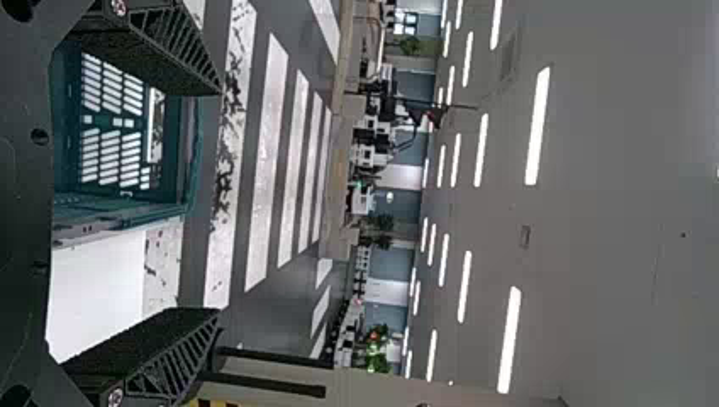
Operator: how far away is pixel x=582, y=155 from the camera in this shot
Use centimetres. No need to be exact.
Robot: Approximately 304 cm.
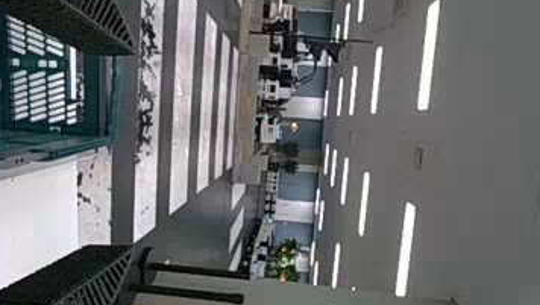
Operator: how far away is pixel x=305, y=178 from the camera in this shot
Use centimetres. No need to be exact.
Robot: Approximately 1447 cm.
